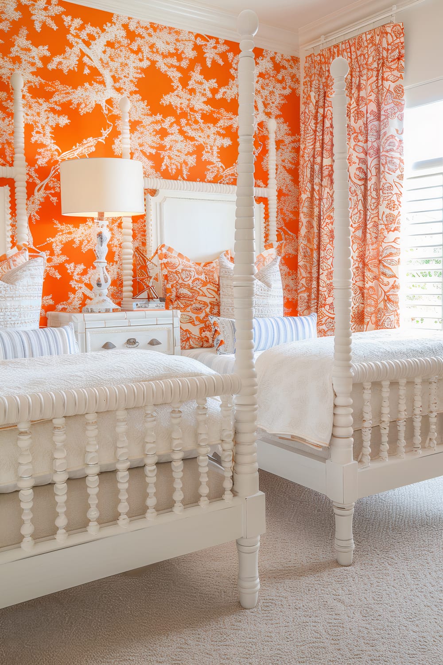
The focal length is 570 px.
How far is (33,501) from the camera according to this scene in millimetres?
1358

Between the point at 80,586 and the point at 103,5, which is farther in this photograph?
the point at 103,5

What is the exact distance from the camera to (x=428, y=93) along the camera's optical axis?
353cm

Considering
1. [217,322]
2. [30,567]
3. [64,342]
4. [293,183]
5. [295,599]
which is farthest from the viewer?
[293,183]

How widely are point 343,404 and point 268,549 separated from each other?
0.63 m

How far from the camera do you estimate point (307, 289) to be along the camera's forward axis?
4.32 m

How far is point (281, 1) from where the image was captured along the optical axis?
380cm

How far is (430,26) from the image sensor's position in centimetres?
346

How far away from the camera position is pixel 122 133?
356cm

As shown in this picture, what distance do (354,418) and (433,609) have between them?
2.06 ft

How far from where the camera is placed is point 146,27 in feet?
12.2

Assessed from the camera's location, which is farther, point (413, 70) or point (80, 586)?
point (413, 70)

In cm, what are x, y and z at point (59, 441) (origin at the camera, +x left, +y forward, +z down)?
(38, 133, 25)

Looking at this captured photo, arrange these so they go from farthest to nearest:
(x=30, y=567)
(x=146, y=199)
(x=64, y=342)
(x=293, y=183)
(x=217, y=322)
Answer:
(x=293, y=183), (x=146, y=199), (x=217, y=322), (x=64, y=342), (x=30, y=567)

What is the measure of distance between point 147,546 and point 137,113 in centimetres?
299

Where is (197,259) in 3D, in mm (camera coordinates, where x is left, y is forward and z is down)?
(164, 3949, -508)

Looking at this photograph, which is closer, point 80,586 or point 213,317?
point 80,586

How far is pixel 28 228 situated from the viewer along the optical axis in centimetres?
330

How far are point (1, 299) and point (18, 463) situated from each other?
146cm

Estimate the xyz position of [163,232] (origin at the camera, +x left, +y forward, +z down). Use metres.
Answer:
(0.39, 3.79, -0.67)

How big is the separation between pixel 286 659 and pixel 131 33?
3597 millimetres

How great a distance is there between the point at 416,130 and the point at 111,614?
133 inches

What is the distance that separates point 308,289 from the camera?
432cm
